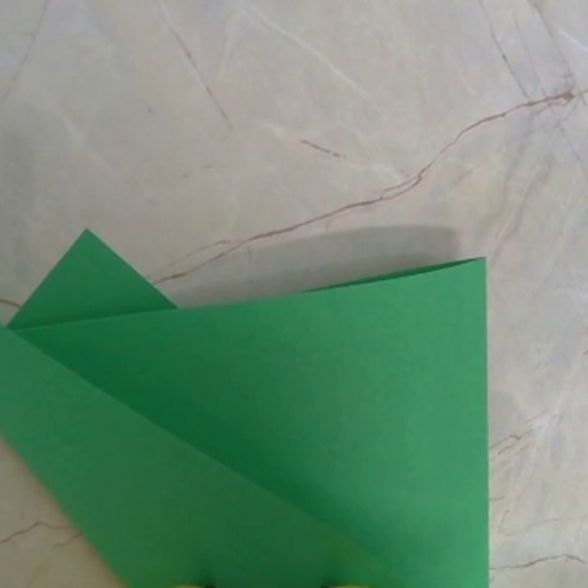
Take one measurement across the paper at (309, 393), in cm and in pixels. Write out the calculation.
True size ≈ 7.2 cm
Endpoints: (107, 559), (470, 262)
Size in pixels = sqrt((470 - 107)^2 + (559 - 262)^2) = 469 px
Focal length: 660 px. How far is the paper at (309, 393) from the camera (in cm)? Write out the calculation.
Distance from the camera = focal length * true size / size in pixels = 660 * 7.2 / 469 = 10.1 cm
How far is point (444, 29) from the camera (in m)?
0.101
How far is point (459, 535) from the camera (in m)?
0.120
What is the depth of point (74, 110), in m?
0.079
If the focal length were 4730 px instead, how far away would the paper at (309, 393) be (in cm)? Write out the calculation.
Distance from the camera = focal length * true size / size in pixels = 4730 * 7.2 / 469 = 72.6 cm
